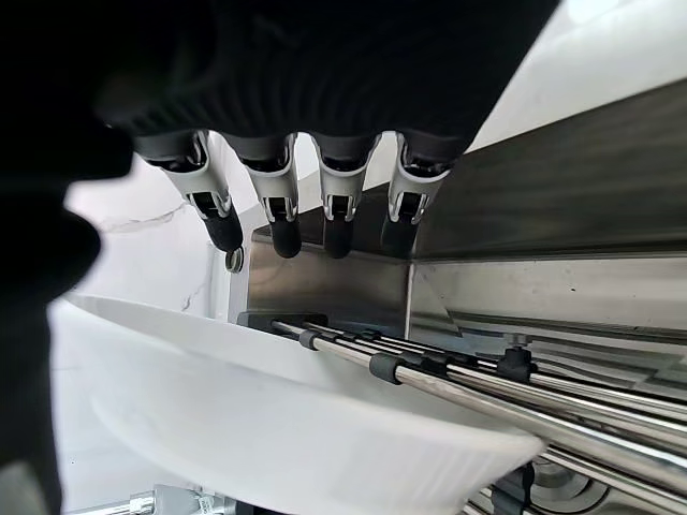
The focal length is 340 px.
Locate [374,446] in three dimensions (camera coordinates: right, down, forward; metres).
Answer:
(0.011, 0.042, 0.083)

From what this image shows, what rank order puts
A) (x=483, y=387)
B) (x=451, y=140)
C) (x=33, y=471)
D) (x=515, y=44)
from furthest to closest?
(x=33, y=471), (x=483, y=387), (x=451, y=140), (x=515, y=44)

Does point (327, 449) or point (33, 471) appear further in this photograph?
point (33, 471)

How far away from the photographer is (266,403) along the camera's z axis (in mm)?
81

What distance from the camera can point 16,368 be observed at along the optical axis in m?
0.082

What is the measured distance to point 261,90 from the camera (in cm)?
4.9

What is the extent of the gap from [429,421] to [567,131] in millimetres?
121

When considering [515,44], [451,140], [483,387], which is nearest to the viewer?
[515,44]

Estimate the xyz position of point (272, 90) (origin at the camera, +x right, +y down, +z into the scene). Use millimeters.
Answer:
(-8, -27, 49)

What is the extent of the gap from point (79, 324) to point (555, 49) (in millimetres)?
180

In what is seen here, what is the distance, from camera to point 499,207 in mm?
169

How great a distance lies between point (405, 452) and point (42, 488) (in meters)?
0.185

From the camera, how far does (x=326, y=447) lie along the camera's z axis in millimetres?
85

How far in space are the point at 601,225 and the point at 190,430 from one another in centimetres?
22.1

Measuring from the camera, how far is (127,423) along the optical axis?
0.112 m

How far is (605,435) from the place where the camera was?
7.0cm

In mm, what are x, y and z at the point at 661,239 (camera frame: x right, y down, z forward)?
(188, -20, 190)

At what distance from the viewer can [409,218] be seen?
12.2 centimetres

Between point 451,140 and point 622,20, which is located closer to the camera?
point 451,140

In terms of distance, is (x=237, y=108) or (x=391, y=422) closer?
(x=237, y=108)

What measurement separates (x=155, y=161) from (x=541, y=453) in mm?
124

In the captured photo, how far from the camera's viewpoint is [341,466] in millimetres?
86

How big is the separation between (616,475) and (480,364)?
4.5 centimetres
